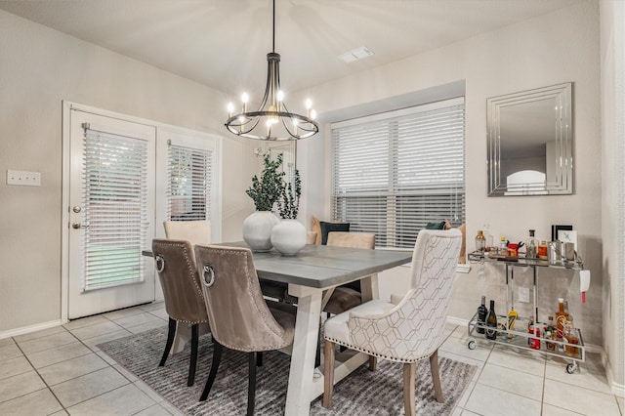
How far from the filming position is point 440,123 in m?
3.69

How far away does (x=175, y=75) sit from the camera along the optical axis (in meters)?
3.96

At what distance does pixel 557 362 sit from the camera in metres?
2.32

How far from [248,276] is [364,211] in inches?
119

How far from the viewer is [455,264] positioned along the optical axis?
5.30 ft

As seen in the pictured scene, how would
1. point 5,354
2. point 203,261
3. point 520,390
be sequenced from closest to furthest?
point 203,261
point 520,390
point 5,354

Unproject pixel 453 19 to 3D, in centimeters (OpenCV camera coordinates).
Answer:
(123, -165, 280)

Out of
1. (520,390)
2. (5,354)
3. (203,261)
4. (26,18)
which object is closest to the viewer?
(203,261)

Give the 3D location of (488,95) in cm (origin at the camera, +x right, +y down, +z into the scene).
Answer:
(165, -105, 299)

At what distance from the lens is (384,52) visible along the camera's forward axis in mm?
3389

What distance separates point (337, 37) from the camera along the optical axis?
311cm

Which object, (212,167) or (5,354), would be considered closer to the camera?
(5,354)

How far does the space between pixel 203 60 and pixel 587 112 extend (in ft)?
12.0

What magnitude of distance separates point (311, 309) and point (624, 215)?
72.0 inches

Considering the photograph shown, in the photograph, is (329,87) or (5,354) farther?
(329,87)

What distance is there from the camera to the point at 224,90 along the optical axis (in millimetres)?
4418

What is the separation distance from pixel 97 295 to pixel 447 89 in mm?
4234

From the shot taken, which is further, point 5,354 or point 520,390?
point 5,354

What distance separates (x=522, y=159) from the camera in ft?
9.18

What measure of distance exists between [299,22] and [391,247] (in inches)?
107

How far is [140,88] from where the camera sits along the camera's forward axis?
3.64 metres

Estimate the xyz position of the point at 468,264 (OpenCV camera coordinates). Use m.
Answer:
(1.51, 0.54, 3.10)

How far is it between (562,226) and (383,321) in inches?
77.3
